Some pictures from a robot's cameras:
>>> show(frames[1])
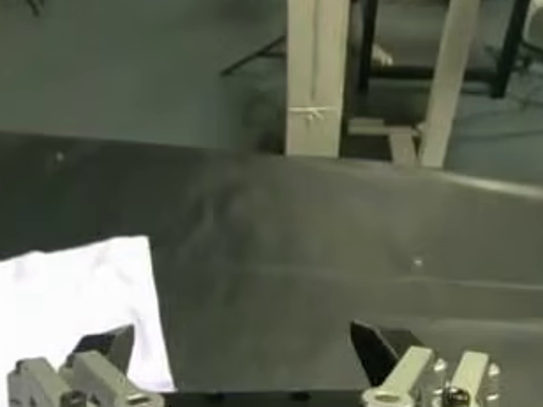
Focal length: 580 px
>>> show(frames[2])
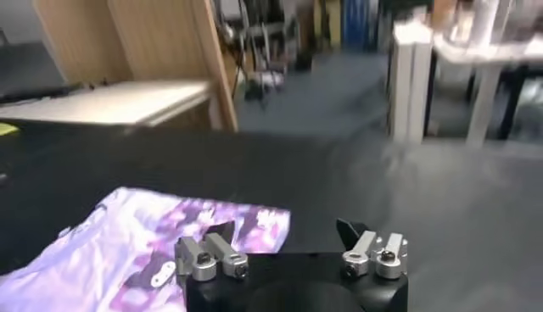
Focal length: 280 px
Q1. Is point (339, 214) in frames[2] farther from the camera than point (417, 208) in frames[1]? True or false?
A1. False

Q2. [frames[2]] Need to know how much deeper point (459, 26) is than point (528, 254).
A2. 91.4 cm

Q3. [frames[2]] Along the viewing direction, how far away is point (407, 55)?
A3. 113.6 cm

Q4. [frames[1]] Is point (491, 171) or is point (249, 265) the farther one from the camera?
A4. Point (491, 171)

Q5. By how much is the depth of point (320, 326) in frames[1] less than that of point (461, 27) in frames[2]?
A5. 81.2 cm

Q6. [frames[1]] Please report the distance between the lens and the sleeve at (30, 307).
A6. 32.9 cm

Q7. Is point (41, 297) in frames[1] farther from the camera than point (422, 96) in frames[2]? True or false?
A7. False

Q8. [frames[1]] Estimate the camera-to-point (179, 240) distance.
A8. 38.6 cm

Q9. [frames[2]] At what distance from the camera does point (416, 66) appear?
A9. 114.4 cm

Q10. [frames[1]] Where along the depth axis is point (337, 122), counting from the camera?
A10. 125.6 cm

